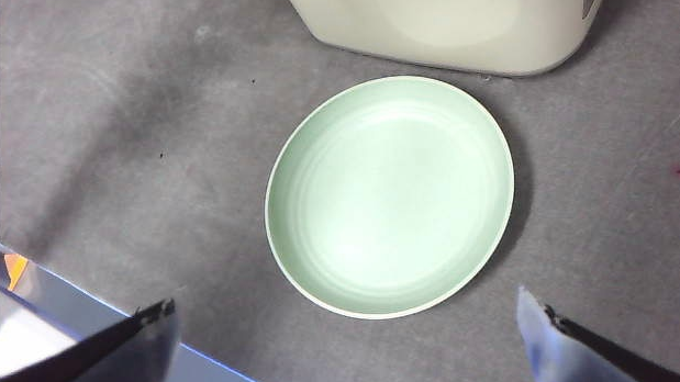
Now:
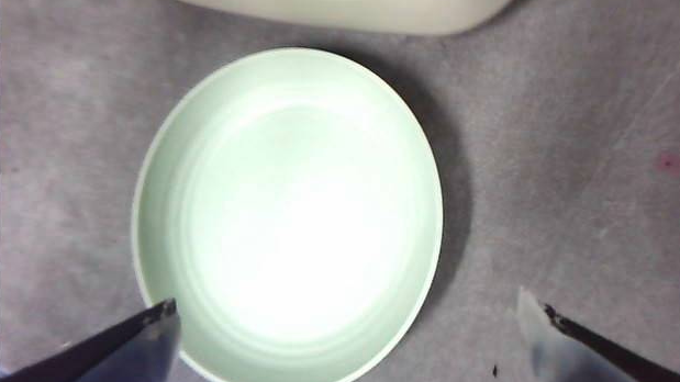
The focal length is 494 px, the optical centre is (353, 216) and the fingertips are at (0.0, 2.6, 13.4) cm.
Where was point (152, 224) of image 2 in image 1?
[278, 198]
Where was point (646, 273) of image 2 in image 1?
[662, 245]
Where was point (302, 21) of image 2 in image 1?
[414, 61]
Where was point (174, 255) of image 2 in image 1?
[291, 220]
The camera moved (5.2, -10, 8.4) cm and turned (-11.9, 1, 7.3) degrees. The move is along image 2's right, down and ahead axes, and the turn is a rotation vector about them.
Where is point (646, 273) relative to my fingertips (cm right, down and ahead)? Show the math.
In image 1: (662, 245)
Lens distortion: small
Corrected for the turn = (662, 245) rotated by (11.9, -1, -7.3) degrees = (650, 103)
Shift in y = 103 - 273 = -170 px
Pixels from centre = 103 - 216 = -113 px
Depth = (focal length × move down - pixels from centre × move ahead) / shift = (494 × (-10) - (-113) × 8.4) / (-170) = (-4940 - (-949.2)) / (-170) = -3990.8 / (-170) = 23.5 cm
Right of the camera = (x - centre x) × depth / focal length = (646 - 353) × 23.5 / 494 = 13.9 cm
Down from the camera = (y - centre y) × depth / focal length = (273 - 216) × 23.5 / 494 = 2.7 cm
From the fingertips = (right, down, depth) - fingertips = (13.9, 2.7, 23.5) - (0.0, 2.6, 13.4) = (13.9, 0.1, 10.1) cm
If I closed now, would that point be between the fingertips? no
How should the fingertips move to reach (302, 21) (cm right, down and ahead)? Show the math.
In image 1: (414, 61)
Lens distortion: small
Corrected for the turn = (414, 61) rotated by (11.9, -1, -7.3) degrees = (382, -68)
Shift in y = -68 - 21 = -89 px
Pixels from centre = -68 - 216 = -284 px
Depth = (focal length × move down - pixels from centre × move ahead) / shift = (494 × (-10) - (-284) × 8.4) / (-89) = (-4940 - (-2385.6)) / (-89) = -2554.4 / (-89) = 28.7 cm
Right of the camera = (x - centre x) × depth / focal length = (302 - 353) × 28.7 / 494 = -3.0 cm
Down from the camera = (y - centre y) × depth / focal length = (21 - 216) × 28.7 / 494 = -11.3 cm
From the fingertips = (right, down, depth) - fingertips = (-3.0, -11.3, 28.7) - (0.0, 2.6, 13.4) = (-3.0, -13.9, 15.3) cm
If I closed now, would that point be between the fingertips? no
